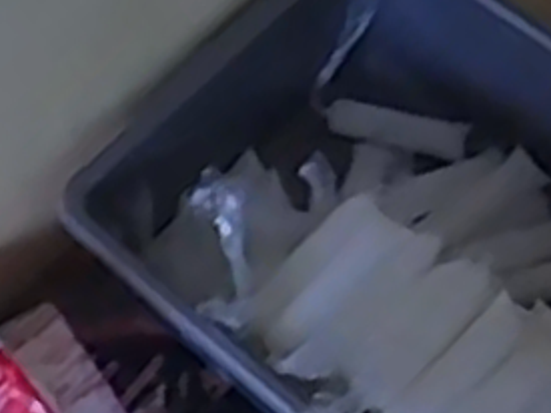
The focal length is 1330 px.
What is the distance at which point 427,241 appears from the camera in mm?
772

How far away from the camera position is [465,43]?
0.881 metres

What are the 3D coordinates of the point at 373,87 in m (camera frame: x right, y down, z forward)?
(0.069, -0.084, 0.950)

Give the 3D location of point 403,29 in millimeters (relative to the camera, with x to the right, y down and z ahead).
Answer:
(87, -120, 912)

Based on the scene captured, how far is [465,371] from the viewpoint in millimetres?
721

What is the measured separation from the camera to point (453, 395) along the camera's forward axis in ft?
2.340

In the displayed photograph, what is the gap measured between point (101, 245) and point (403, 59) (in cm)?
28.0

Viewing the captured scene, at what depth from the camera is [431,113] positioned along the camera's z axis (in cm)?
92.9

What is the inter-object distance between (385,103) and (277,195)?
12.1cm

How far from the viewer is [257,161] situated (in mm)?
908

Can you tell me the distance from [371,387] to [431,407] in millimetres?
34

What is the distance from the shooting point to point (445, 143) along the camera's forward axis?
917 mm

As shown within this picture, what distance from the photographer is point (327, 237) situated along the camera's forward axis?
77.2 centimetres

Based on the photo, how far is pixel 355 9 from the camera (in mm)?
901

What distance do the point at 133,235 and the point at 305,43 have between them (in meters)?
0.199

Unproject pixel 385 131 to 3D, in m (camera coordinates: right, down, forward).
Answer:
(0.076, -0.052, 0.925)

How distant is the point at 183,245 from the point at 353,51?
0.725 feet
